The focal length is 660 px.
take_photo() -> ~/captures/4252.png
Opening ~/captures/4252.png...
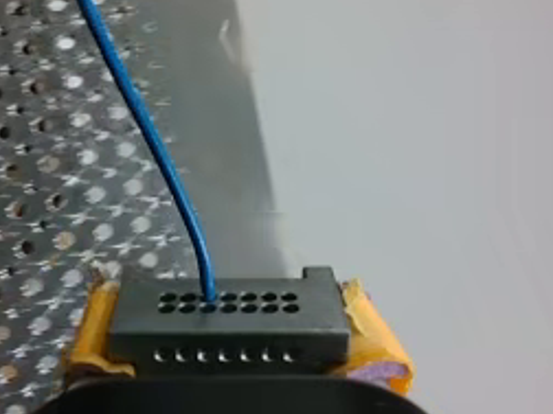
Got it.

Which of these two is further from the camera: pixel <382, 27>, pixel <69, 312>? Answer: Pixel <382, 27>, by depth.
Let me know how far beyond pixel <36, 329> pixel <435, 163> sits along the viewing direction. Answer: It's 2.6 in farther away.
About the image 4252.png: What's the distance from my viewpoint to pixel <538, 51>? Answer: Maybe 15.9 in.
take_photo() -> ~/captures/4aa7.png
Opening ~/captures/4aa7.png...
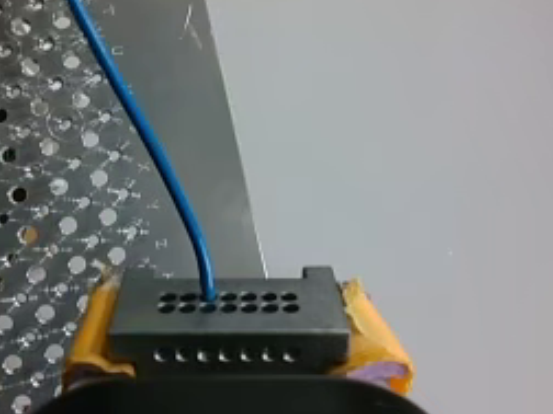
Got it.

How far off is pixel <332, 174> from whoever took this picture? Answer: Somewhere near 14.3 in.
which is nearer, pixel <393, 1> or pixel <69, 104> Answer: The closer one is pixel <69, 104>.
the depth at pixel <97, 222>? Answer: Roughly 12.6 in from the viewpoint.
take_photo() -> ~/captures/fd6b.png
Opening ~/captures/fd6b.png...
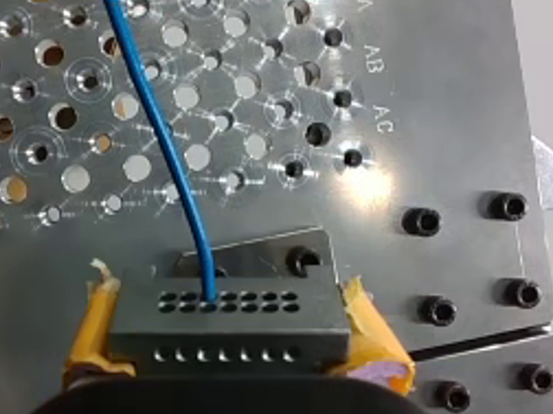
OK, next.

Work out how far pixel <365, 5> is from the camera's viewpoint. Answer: 8.7 in.
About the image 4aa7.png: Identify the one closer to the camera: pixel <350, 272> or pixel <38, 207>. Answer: Pixel <38, 207> is nearer the lens.
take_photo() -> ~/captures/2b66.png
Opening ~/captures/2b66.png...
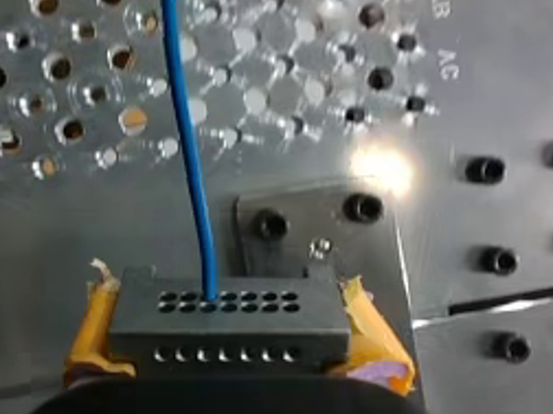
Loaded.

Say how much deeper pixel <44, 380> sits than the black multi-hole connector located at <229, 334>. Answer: 3.5 in more distance.
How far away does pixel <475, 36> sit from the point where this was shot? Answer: Close to 8.7 in.
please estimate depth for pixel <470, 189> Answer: The depth is 8.8 in.
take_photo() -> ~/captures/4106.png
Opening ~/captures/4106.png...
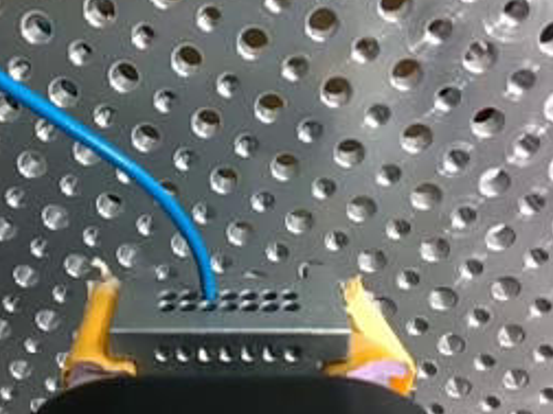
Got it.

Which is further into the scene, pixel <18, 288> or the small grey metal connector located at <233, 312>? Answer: Pixel <18, 288> is the more distant one.
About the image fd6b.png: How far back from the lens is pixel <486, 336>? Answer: Roughly 9.2 in.
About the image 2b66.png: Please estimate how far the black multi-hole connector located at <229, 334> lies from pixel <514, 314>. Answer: It's about 5.6 in.
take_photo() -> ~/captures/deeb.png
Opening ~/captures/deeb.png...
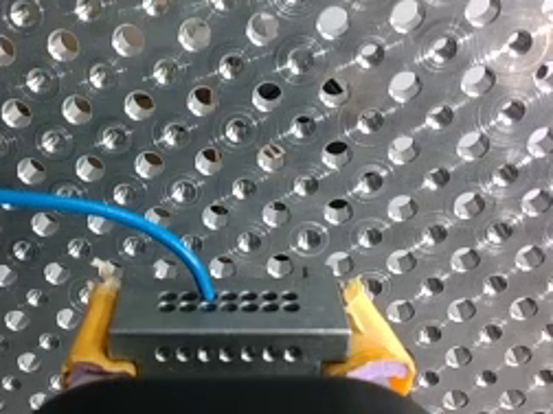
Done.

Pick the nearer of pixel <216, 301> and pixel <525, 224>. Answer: Pixel <216, 301> is closer to the camera.
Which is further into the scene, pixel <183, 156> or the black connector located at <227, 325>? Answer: Pixel <183, 156> sits farther back.
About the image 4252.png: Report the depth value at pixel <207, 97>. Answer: Approximately 13.7 in.
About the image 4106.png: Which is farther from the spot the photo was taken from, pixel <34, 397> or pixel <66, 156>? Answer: Pixel <34, 397> is more distant.
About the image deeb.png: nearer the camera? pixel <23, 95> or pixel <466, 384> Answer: That's pixel <23, 95>.
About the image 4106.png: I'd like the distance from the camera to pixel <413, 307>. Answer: The depth is 9.2 in.
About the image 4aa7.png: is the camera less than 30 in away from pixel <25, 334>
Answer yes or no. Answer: yes
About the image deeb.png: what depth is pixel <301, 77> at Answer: Around 7.8 in.
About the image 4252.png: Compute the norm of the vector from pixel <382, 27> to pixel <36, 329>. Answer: About 9.8 in, straight-line.
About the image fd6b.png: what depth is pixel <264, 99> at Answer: I'd say 8.5 in.
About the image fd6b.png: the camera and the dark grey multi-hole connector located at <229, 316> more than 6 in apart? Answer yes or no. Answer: no
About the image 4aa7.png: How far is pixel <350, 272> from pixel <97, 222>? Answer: I get 5.5 in.
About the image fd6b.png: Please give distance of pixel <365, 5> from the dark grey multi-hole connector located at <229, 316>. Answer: My estimate is 5.4 in.
